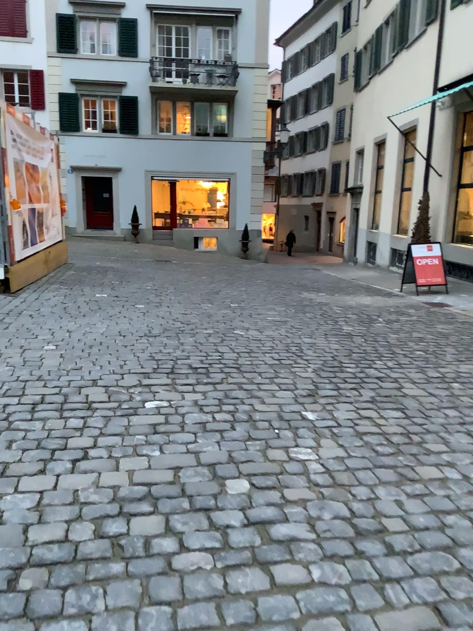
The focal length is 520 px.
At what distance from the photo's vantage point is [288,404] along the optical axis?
3.55 meters

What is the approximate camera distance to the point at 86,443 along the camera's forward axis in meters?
2.80

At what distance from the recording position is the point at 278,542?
2051mm

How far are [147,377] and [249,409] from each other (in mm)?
902

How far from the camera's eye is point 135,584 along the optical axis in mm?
1792

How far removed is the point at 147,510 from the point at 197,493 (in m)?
0.25

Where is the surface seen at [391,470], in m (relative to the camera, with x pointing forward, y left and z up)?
(2.67, -0.80, -0.83)

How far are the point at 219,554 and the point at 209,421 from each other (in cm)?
127

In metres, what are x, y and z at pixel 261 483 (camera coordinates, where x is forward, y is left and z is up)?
(2.49, -0.12, -0.83)

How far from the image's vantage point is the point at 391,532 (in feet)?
7.05

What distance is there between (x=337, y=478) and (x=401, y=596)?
0.80 meters

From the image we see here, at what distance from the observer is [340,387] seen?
3.96 m

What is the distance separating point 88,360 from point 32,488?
1917 millimetres

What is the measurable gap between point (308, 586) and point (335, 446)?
118 centimetres

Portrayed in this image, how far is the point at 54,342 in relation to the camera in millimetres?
4621

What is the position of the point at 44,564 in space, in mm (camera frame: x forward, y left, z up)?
(1866, 685, -916)

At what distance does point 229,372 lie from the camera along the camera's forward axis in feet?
13.6

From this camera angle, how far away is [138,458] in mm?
2676
